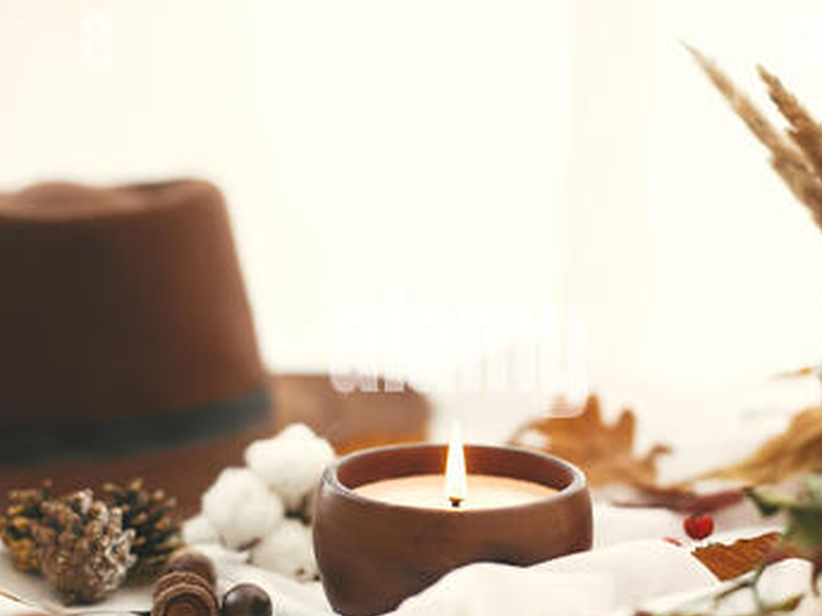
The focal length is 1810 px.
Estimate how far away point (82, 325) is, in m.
0.842
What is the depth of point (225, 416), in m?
0.889
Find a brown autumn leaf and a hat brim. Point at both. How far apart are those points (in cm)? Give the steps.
Brown autumn leaf: at (596, 445), depth ≈ 80.2 cm
Hat brim: at (218, 454), depth ≈ 86.1 cm
Gap across the image ≈ 17.5 cm
Depth gap = 86.1 − 80.2 = 5.9 cm
Distance = √(gap across the image² + depth gap²) = √(17.5² + 5.9²) = 18.5 cm
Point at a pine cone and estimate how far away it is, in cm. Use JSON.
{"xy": [82, 547], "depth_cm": 62.9}
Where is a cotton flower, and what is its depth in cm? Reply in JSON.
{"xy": [292, 464], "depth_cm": 67.6}
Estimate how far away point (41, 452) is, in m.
0.834
